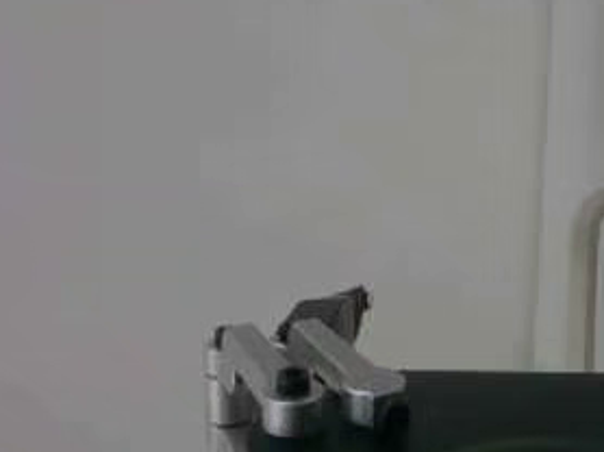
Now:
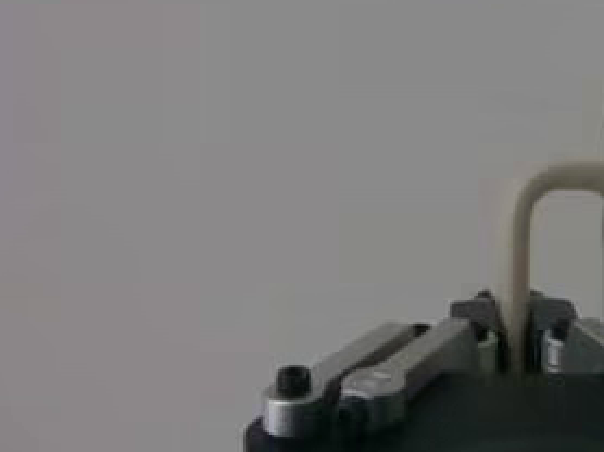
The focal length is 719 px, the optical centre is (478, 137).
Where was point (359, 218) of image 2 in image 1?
[40, 191]
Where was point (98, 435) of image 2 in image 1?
out of view
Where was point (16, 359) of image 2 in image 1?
out of view
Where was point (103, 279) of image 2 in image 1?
out of view
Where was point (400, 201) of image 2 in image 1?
[83, 174]
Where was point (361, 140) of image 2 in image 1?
[47, 114]
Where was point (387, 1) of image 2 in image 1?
out of view
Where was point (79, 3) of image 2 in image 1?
out of view
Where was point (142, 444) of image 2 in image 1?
out of view
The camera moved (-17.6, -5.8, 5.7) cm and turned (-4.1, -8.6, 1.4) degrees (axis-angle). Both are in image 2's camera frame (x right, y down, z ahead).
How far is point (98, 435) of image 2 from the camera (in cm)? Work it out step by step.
Same point in image 1: out of view, so can't triangulate
Depth ≈ 61.2 cm
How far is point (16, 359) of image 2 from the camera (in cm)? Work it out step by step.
Same point in image 1: out of view, so can't triangulate
Depth ≈ 61.8 cm
